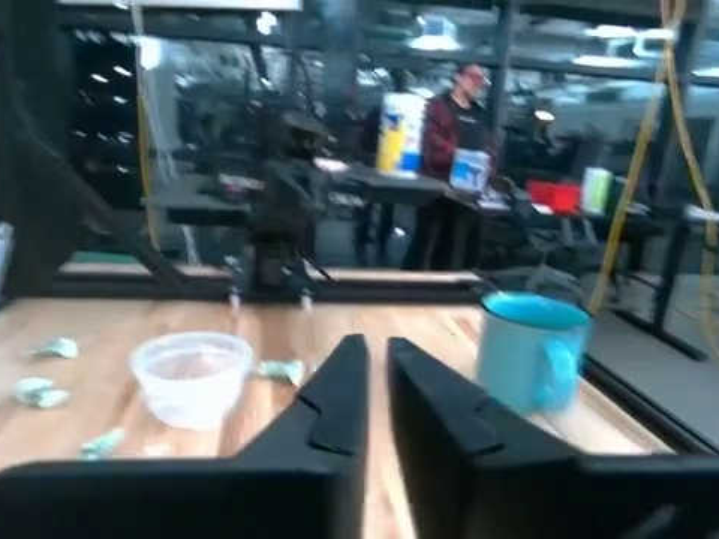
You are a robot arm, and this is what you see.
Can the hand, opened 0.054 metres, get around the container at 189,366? No
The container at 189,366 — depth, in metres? About 0.494 metres
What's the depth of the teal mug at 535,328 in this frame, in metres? About 0.455 metres
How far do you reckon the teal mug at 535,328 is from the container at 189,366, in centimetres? About 34.1 centimetres
